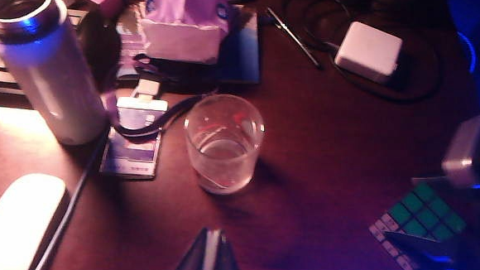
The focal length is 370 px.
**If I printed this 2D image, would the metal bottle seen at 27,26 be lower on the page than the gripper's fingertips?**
No.

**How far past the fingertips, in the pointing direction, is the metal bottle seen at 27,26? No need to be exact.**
Approx. 22 cm.

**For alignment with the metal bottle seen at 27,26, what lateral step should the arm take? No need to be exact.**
I'd say 17 cm to the left.

